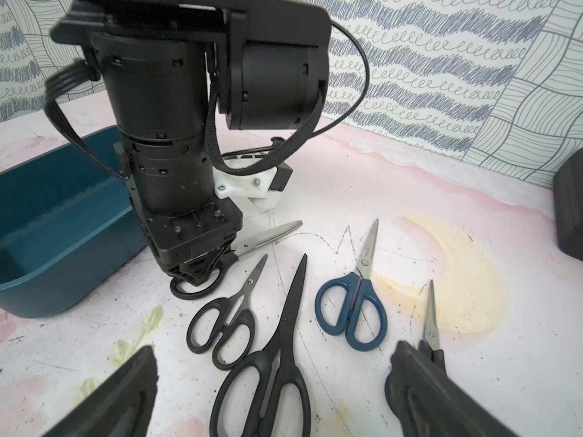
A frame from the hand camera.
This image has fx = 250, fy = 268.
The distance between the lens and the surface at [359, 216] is 34.8 cm.
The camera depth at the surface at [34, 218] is 28.4 cm.
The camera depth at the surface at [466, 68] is 42.7 cm.
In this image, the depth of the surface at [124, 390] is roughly 7.2 cm.
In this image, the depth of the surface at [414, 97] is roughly 48.4 cm.
